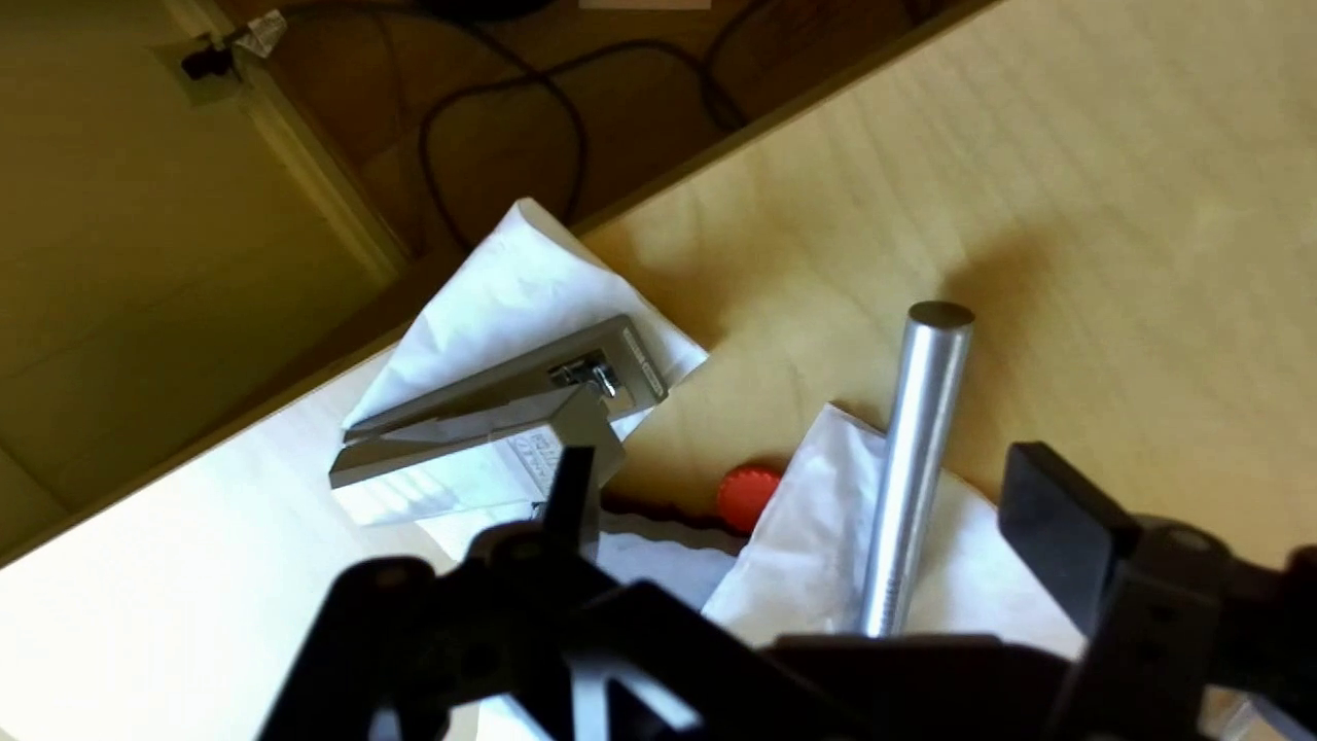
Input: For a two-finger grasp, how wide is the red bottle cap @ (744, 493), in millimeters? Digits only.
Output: 20
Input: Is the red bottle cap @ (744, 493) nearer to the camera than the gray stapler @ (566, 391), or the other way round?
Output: gray stapler
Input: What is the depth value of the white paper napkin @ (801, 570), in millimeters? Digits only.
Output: 312
